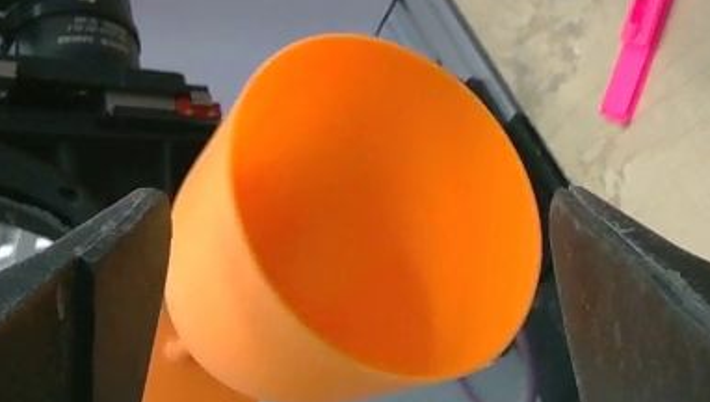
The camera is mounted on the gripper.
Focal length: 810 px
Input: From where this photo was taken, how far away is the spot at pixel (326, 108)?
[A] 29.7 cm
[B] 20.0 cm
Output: [B]
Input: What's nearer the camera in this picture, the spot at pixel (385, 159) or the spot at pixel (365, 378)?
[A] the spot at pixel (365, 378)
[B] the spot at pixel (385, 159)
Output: [A]
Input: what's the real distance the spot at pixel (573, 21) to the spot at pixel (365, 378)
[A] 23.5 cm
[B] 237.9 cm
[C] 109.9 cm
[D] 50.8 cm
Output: [D]
